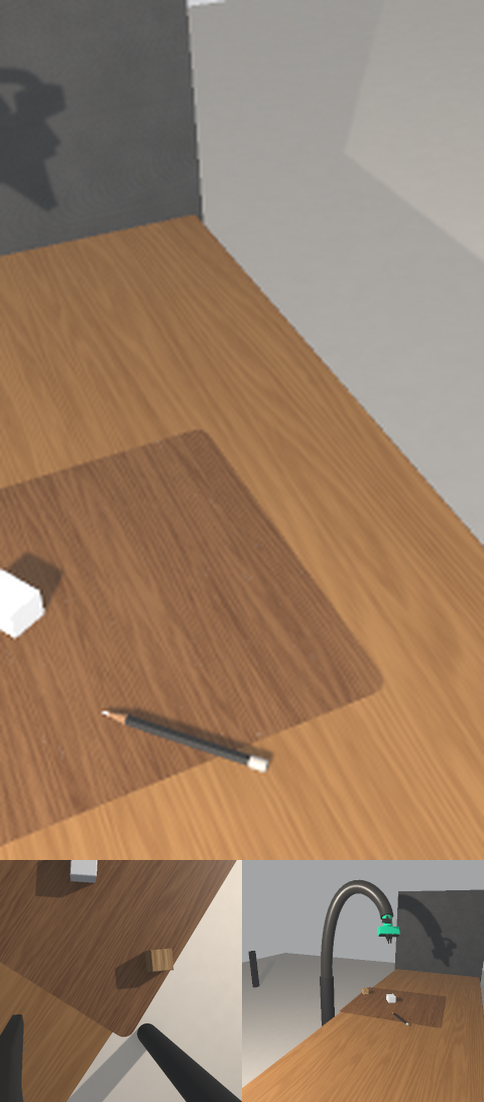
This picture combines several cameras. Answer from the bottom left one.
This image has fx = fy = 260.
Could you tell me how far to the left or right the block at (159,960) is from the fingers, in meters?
0.123 meters to the right.
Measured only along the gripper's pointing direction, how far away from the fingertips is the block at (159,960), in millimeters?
214 millimeters.
